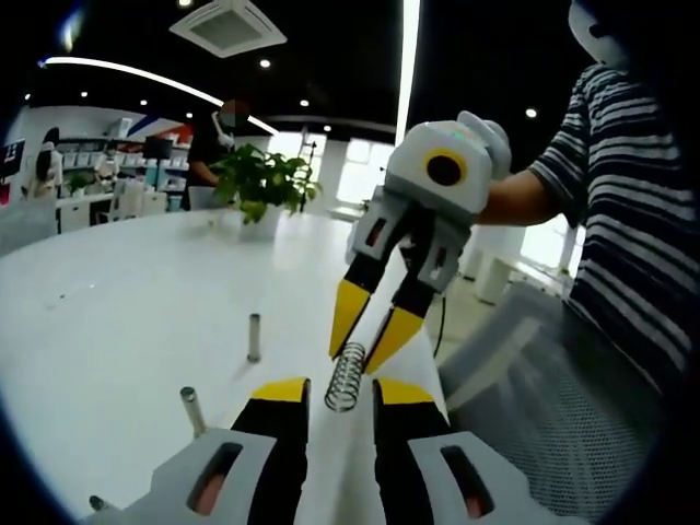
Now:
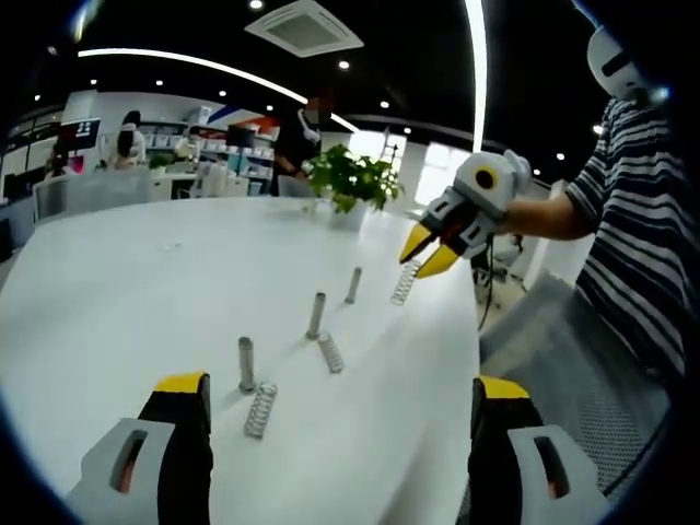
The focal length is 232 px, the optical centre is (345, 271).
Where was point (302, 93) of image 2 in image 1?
[221, 97]
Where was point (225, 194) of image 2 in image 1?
[142, 213]
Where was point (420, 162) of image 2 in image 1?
[341, 159]
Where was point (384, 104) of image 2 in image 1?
[304, 102]
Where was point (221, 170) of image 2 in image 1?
[138, 186]
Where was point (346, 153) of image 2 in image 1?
[253, 153]
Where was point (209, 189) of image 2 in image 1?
[126, 209]
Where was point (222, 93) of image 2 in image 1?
[143, 102]
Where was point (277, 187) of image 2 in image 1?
[188, 200]
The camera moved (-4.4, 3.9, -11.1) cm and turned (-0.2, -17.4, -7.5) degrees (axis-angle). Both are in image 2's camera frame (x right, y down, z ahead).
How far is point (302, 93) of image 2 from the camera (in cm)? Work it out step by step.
Match in image 1: (221, 97)
Lens distortion: too large to triangulate
Estimated depth ≈ 370.6 cm
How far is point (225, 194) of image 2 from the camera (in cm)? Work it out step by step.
Match in image 1: (142, 213)
Lens distortion: too large to triangulate
Estimated depth ≈ 258.8 cm
